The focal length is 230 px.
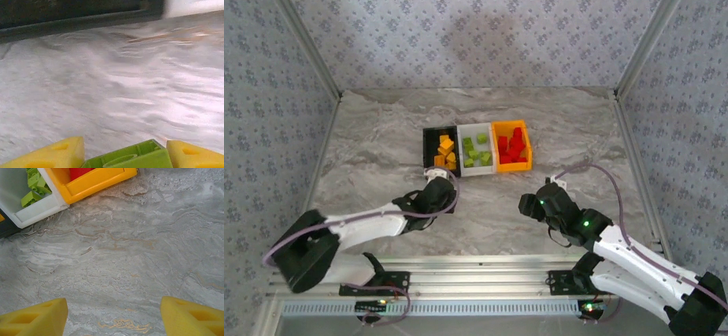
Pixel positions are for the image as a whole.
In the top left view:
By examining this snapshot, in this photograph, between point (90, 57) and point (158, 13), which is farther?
point (90, 57)

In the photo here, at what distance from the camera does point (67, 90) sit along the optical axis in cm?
15.2

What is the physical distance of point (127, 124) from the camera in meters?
0.15

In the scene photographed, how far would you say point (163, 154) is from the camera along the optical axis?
0.07m

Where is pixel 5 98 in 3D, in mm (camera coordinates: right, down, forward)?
(-68, 9, 147)

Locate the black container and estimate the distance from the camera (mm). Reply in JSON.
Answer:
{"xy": [58, 5], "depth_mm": 125}

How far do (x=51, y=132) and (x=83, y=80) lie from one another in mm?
39

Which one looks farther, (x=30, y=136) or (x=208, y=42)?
(x=208, y=42)

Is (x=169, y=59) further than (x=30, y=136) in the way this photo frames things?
Yes

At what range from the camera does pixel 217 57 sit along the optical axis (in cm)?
17.0

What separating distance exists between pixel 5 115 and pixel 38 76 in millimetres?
31

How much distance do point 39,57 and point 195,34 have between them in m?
0.12

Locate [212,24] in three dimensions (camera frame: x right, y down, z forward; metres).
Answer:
(0.083, -0.048, 0.176)

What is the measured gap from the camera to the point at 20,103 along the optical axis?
0.15 meters

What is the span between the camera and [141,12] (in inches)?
5.31

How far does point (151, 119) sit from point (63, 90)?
62 millimetres

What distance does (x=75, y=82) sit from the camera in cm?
15.4

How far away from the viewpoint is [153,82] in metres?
0.16
